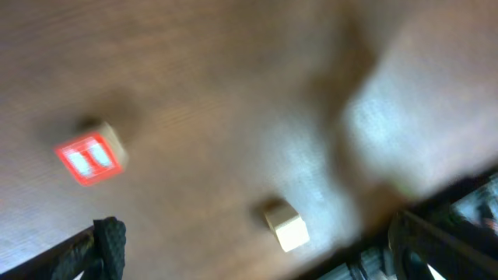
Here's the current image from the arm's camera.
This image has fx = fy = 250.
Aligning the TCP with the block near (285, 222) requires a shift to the right.
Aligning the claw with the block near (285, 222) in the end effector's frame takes 0.038 meters right and 0.116 meters down.
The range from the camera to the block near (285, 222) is 0.257 meters.
